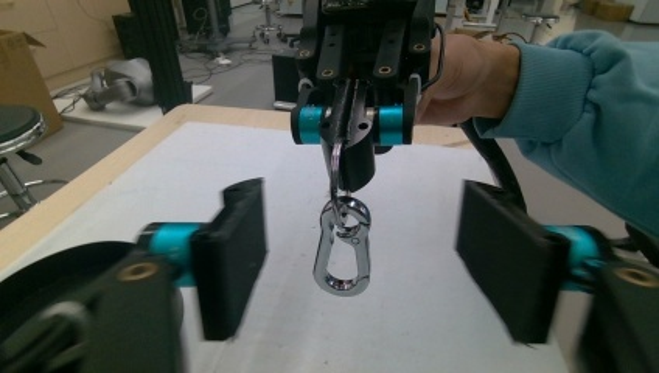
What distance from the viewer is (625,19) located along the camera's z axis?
337.2cm

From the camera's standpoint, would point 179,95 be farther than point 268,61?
No

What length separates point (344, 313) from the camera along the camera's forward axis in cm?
29.3

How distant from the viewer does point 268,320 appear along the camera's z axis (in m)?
0.285

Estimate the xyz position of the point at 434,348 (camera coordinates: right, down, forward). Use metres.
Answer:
(0.084, 0.130, 0.269)

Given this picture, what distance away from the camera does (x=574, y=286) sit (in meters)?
0.071

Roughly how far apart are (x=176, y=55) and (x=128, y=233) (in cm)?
110.7

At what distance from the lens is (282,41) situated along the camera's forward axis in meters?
3.621

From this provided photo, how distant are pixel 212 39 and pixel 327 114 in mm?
3657

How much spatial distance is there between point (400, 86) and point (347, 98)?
0.082 feet

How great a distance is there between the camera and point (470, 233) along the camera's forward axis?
97mm

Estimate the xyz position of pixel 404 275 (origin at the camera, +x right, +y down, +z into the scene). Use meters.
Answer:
(0.073, 0.087, 0.329)

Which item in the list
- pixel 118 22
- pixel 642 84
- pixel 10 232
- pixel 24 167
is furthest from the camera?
pixel 118 22

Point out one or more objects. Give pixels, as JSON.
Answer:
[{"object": "carabiner", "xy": [342, 249]}]

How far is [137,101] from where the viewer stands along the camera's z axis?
6.815 feet

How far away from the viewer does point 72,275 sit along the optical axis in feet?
1.025

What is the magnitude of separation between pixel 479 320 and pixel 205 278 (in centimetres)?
28.4
